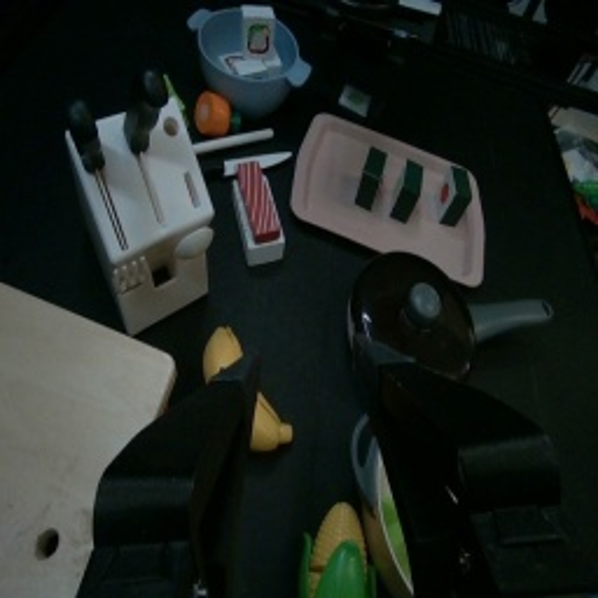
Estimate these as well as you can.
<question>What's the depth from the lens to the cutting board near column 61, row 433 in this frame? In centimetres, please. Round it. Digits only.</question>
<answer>23</answer>
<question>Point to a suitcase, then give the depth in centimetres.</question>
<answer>not found</answer>
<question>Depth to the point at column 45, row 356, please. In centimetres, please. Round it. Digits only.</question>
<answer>25</answer>
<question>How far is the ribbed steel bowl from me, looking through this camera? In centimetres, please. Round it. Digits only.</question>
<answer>not found</answer>
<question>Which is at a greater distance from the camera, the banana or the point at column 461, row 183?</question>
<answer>point at column 461, row 183</answer>
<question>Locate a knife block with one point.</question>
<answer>column 141, row 199</answer>
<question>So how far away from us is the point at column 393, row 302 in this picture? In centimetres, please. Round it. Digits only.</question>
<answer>36</answer>
